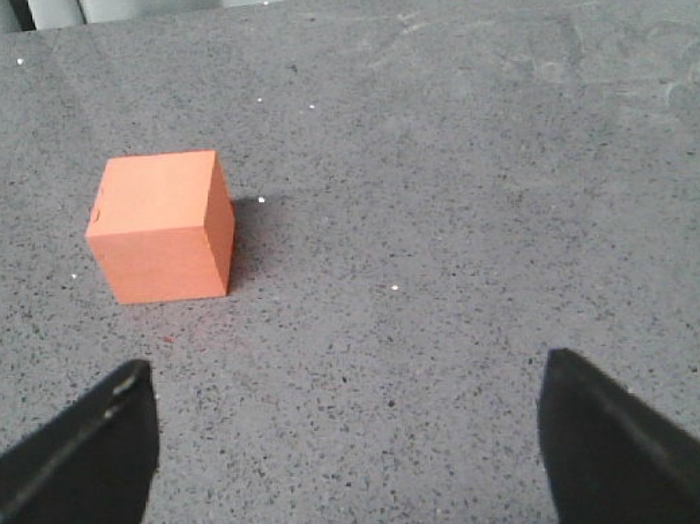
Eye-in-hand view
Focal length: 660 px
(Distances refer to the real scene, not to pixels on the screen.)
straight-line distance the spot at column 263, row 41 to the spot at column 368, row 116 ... 14.1 centimetres.
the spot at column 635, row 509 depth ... 8.4 centimetres.
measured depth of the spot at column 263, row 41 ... 55.3 centimetres.
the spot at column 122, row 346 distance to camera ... 36.1 centimetres.
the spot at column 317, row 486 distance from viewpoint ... 30.5 centimetres.
